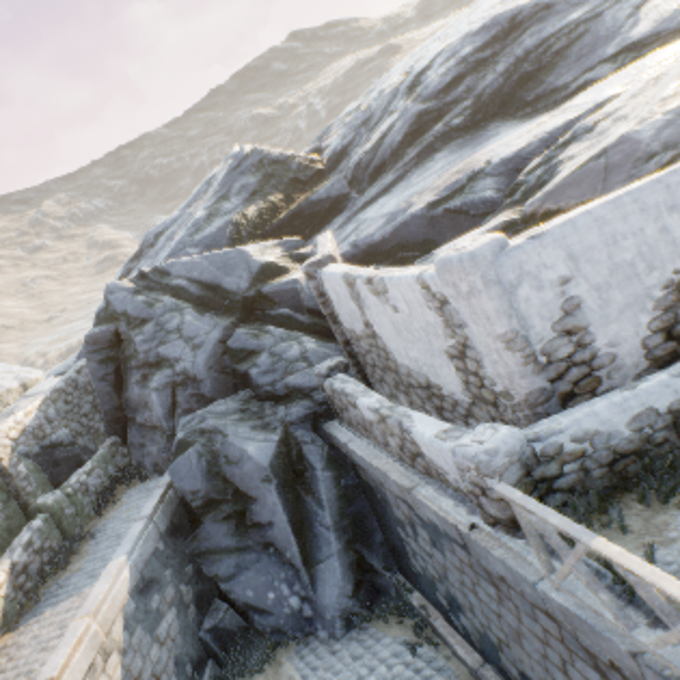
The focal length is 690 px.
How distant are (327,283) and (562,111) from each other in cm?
856

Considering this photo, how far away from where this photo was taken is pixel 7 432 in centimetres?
1585

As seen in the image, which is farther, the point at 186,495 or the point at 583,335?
the point at 186,495

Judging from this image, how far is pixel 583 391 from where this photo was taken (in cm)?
915

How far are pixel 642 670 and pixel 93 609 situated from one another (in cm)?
853

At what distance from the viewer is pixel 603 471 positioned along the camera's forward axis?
883cm

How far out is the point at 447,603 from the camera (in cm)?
1205

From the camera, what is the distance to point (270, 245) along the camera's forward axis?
727 inches

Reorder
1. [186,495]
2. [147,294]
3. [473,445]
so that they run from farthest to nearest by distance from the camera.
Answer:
[147,294]
[186,495]
[473,445]

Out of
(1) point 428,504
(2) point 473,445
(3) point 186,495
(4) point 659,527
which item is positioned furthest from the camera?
(3) point 186,495

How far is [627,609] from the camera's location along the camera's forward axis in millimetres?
7106

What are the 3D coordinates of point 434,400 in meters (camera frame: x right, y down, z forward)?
(1.45, 0.98, 11.89)

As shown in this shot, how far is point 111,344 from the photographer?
18266 millimetres

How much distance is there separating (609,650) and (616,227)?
4.64 metres

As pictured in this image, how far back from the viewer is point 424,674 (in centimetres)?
1214

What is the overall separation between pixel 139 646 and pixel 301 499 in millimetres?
4342

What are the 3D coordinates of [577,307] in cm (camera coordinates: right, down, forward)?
(274, -40, 895)

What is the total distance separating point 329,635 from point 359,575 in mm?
1302

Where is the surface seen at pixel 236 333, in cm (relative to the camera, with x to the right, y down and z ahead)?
(-261, -17, 1665)

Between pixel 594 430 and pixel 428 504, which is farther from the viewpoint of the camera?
pixel 428 504

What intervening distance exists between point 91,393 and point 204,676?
9.44 meters

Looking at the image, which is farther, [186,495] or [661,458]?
[186,495]

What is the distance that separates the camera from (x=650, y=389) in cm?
880
